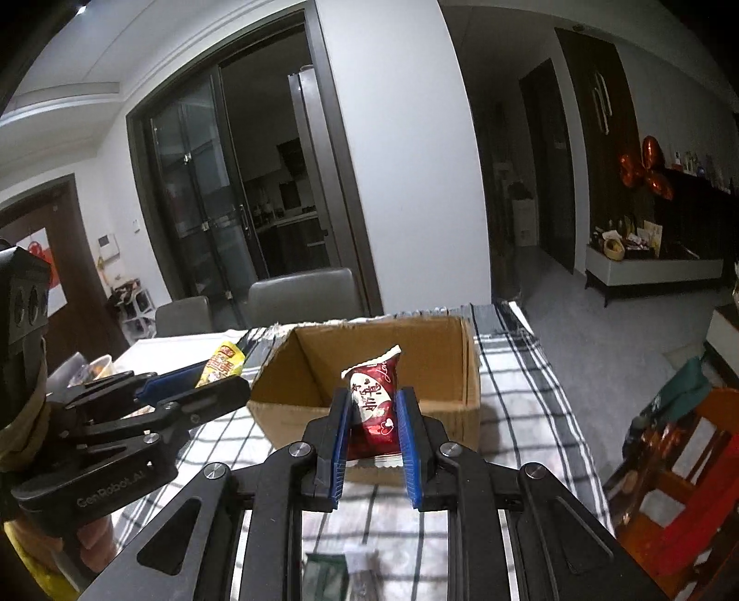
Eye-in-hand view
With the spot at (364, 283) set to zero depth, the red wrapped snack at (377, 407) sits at -142 cm.
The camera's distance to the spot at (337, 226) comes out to 155 cm.
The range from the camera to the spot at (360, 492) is 30 cm.
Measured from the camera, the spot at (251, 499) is 6 cm away.
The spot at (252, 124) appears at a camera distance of 285 cm.
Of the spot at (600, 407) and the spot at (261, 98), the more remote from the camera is the spot at (261, 98).
